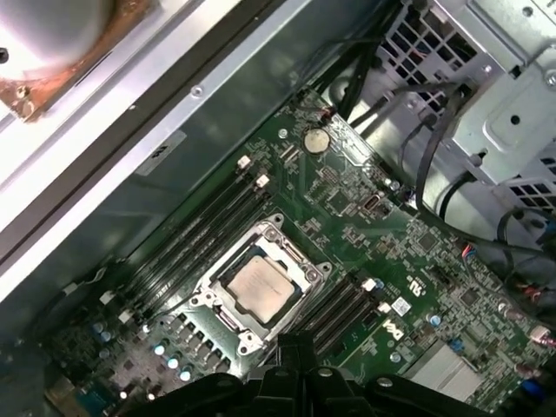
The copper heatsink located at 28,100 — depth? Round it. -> 0.29 m
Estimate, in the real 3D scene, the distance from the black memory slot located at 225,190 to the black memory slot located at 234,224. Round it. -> 0.03 m
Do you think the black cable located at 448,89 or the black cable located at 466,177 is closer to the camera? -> the black cable located at 448,89
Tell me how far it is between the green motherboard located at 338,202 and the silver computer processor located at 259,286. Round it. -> 0.09 m
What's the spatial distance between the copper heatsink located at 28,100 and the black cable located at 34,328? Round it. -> 0.19 m
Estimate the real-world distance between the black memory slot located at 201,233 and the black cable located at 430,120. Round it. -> 0.22 m
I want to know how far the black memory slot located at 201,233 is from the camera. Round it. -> 0.28 m
